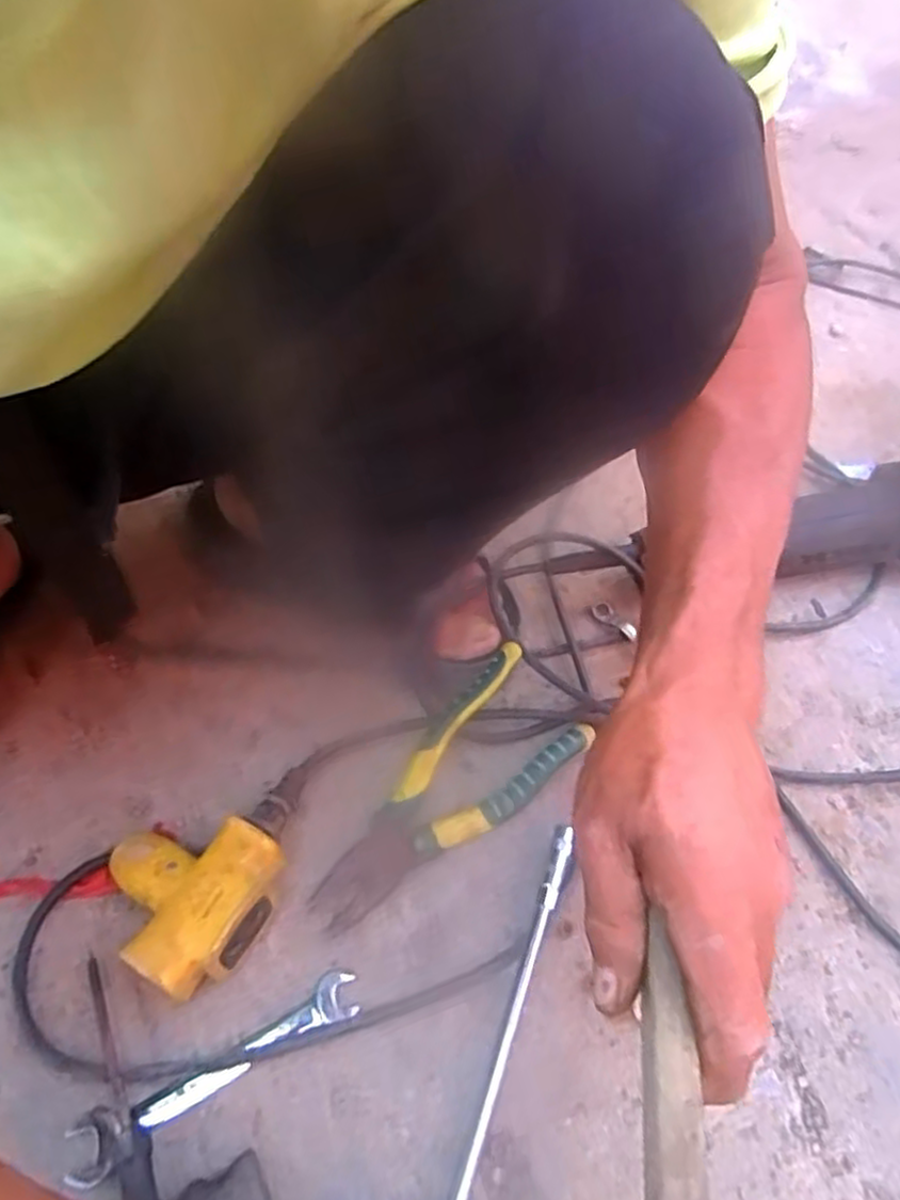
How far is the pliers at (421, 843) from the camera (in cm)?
45.2
